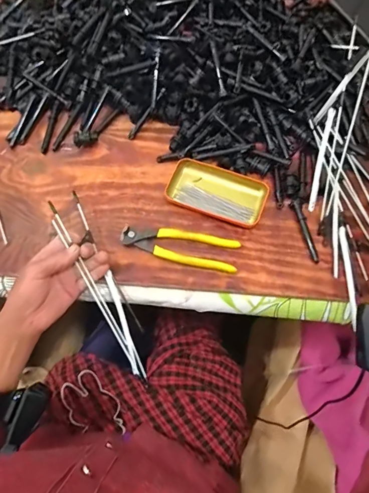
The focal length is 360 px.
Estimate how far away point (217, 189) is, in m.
0.52
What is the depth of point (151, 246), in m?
0.49
